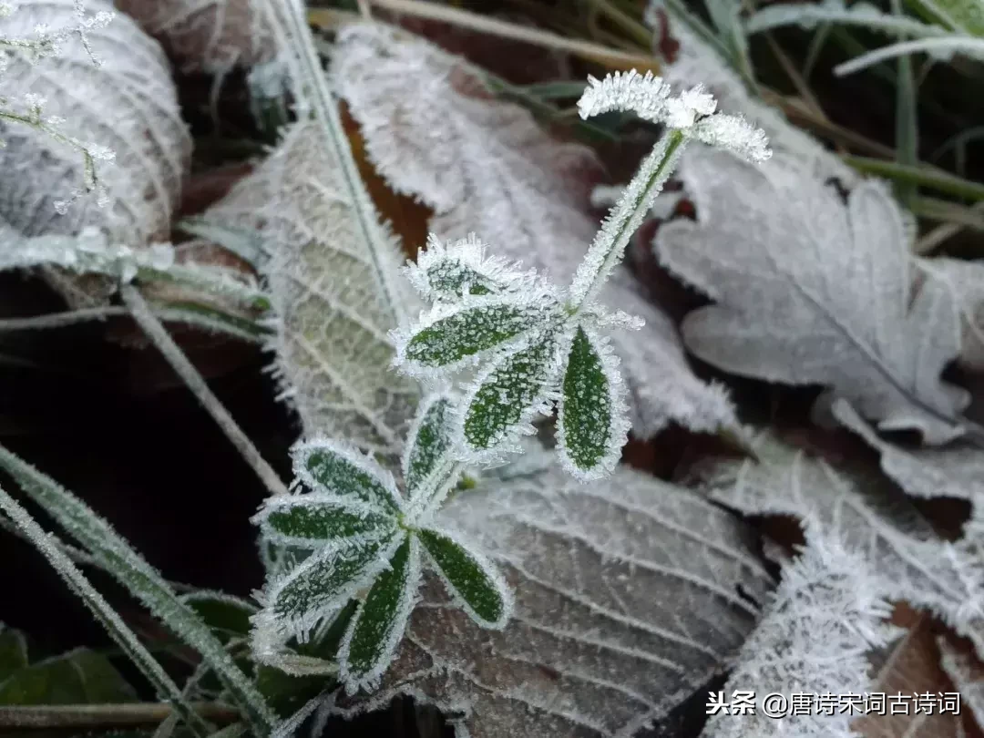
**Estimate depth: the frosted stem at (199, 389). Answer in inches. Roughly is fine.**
8 inches.

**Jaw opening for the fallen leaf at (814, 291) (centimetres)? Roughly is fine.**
4 centimetres.

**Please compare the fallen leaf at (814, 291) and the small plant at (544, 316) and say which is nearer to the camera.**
The small plant.

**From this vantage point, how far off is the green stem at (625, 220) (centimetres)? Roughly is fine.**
15 centimetres.

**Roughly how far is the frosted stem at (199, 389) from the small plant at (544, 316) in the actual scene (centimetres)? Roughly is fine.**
7 centimetres.

